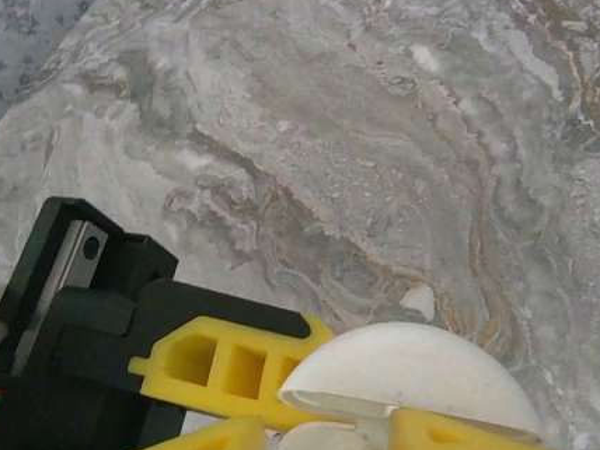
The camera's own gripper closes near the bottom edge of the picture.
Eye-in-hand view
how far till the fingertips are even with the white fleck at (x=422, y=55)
33.5 centimetres

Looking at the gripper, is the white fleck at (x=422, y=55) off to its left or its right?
right

